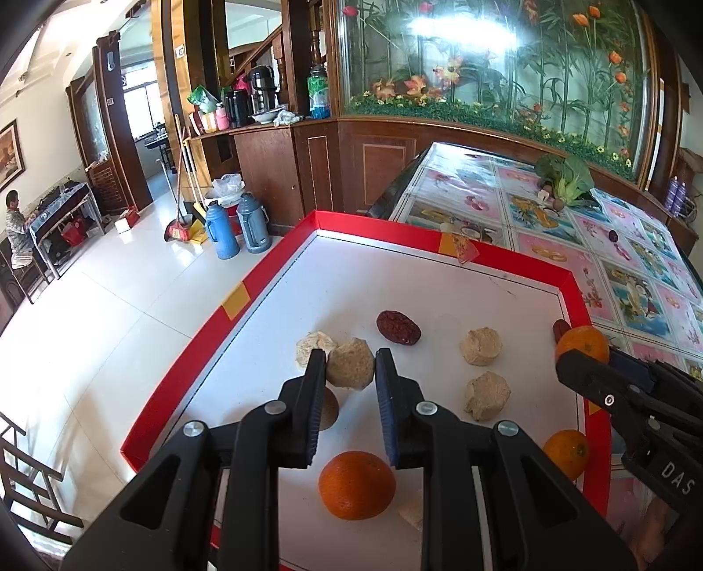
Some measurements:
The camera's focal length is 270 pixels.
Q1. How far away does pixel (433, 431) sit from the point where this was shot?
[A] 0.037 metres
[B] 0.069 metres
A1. [B] 0.069 metres

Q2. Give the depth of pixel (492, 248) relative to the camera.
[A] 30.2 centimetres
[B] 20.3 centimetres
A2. [B] 20.3 centimetres

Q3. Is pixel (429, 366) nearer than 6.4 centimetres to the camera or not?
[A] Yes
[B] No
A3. [B] No

